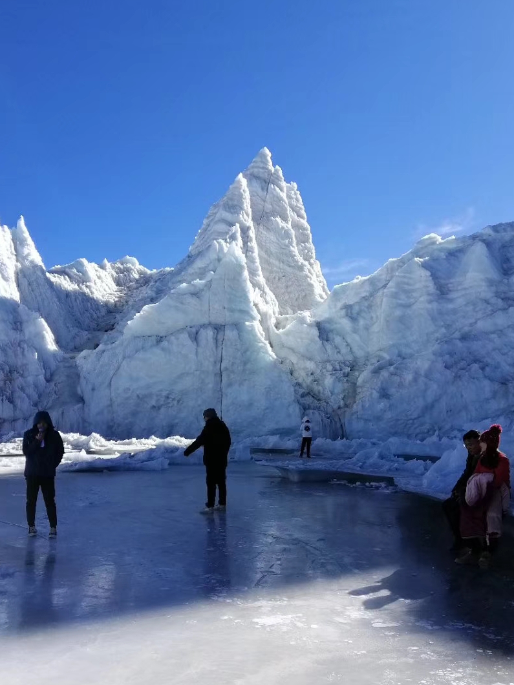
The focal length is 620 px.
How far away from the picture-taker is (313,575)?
4818 millimetres

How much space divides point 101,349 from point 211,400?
18.8ft

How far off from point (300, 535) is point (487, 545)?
6.41 ft

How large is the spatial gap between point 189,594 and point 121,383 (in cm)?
2137

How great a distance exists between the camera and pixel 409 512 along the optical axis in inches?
316

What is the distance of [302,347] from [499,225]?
29.8 feet

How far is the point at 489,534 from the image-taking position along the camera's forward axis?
513 cm

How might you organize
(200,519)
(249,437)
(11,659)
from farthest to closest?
1. (249,437)
2. (200,519)
3. (11,659)

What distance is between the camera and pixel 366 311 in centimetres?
2437

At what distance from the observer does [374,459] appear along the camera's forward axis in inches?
601

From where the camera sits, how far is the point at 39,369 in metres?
29.1

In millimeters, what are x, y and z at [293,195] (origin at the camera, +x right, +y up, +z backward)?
(2425, 9703, -41516)

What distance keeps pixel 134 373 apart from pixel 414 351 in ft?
35.9

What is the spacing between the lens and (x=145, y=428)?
81.4 feet

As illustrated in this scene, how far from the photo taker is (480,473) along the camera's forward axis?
5.18 meters

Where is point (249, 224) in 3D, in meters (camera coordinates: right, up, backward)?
(-0.41, 6.69, -35.58)

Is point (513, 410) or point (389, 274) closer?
point (513, 410)

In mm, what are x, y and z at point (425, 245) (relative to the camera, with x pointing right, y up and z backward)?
(6767, 3903, -25325)

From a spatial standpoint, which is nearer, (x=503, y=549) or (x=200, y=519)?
(x=503, y=549)

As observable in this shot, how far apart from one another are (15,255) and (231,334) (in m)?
16.5

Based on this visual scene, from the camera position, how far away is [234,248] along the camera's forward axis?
90.2 ft

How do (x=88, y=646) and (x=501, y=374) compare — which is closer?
(x=88, y=646)

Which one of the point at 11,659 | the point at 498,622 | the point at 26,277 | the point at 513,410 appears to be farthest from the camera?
the point at 26,277
